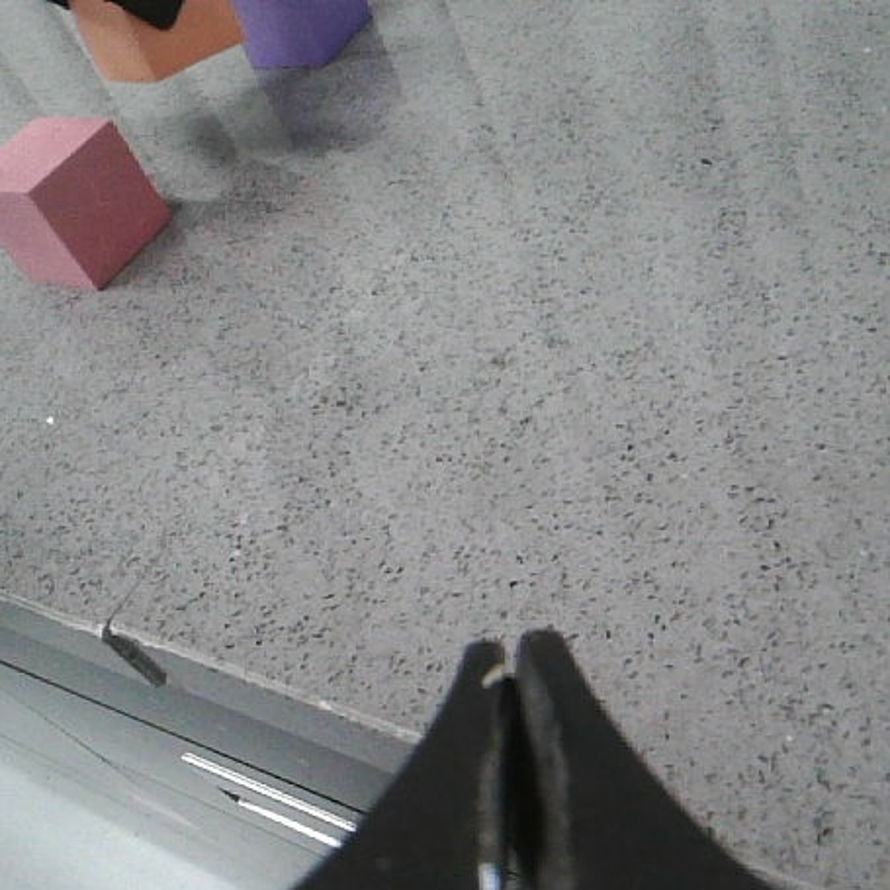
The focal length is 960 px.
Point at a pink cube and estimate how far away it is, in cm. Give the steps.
Pixel: (61, 194)
Edge pixels: (9, 251), (130, 152)
Apparent span = sqrt((130 - 9)^2 + (251 - 152)^2) = 156 px
True span: about 7.8 cm
Distance from the camera = focal length * true span / apparent span = 960 * 7.8 / 156 = 48.0 cm
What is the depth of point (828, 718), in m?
0.243
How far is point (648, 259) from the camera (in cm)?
38.1
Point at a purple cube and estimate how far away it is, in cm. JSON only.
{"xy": [288, 30], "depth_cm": 58.1}
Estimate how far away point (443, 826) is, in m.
0.074
